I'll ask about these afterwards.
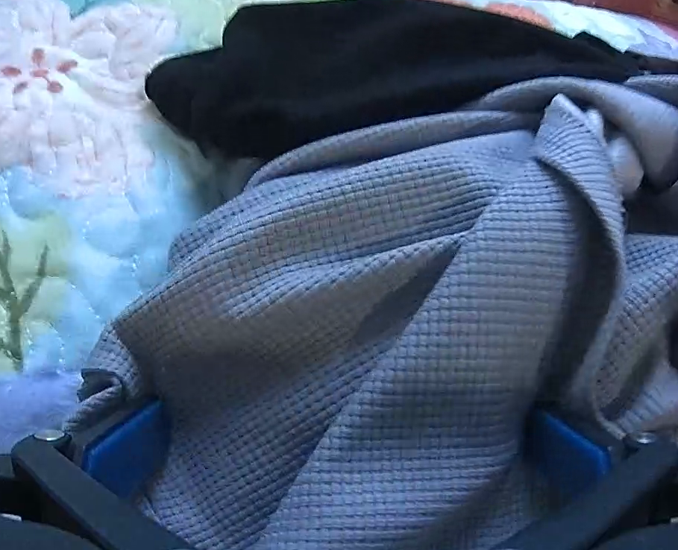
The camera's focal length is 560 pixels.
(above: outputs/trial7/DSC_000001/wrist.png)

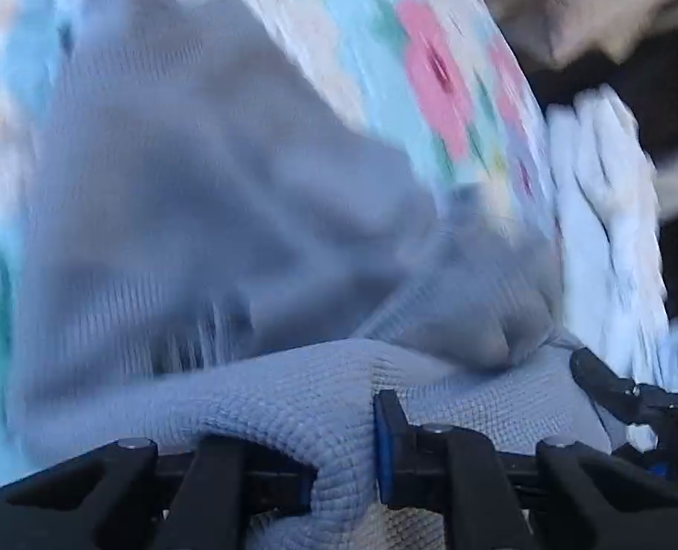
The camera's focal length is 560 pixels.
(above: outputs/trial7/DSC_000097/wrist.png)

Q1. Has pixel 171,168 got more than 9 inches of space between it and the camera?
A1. no

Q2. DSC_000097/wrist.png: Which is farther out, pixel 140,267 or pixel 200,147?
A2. pixel 200,147

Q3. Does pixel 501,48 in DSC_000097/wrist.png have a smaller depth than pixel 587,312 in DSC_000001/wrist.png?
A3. no

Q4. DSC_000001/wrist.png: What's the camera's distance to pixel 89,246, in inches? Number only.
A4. 7.4

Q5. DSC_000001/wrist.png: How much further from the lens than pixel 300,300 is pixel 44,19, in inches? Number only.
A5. 4.9

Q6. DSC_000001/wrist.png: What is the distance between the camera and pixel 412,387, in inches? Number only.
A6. 4.3

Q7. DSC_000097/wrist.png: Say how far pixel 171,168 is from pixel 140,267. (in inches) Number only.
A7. 1.5

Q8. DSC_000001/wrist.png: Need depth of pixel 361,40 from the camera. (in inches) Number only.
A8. 8.6

